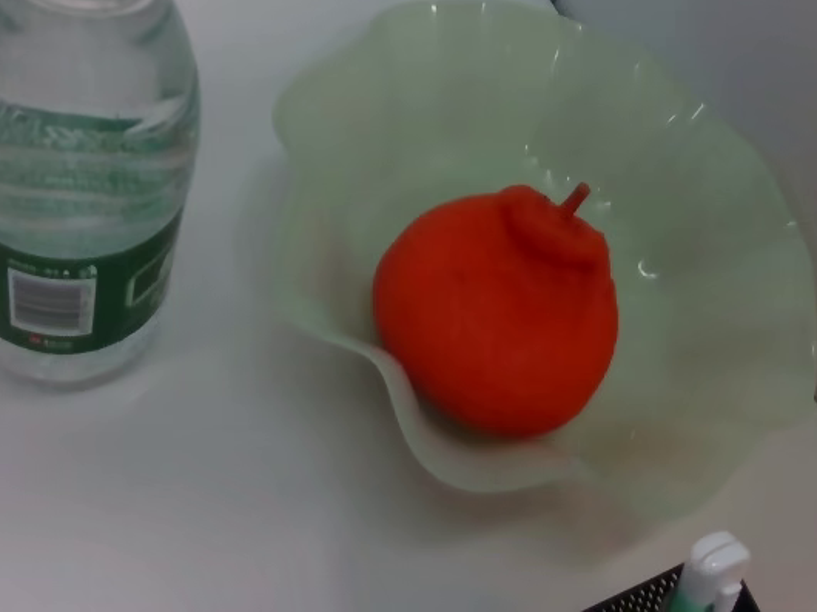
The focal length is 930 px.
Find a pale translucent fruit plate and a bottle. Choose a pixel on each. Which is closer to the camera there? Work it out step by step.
Pale translucent fruit plate: at (460, 96), depth ≈ 39.0 cm
Bottle: at (87, 76), depth ≈ 20.1 cm
Compare the depths: 20.1 < 39.0
Closer to the camera: bottle
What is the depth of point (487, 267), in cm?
31.2
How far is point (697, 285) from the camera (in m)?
0.387
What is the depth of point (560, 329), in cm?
31.0
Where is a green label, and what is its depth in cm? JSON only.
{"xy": [48, 304], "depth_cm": 25.1}
